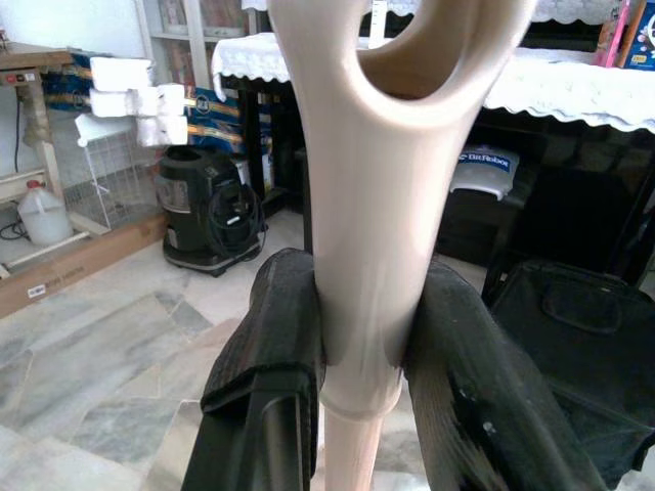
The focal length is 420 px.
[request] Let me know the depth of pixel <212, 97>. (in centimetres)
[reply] 134.2
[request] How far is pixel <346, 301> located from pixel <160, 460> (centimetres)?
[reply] 95.7
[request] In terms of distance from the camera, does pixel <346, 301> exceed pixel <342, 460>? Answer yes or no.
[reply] no
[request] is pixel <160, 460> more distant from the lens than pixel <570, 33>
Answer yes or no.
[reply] no
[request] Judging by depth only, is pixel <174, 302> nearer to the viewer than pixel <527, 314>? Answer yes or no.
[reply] no
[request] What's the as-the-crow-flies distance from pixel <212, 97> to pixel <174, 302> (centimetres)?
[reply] 66.9
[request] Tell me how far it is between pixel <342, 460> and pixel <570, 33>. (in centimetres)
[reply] 125.3
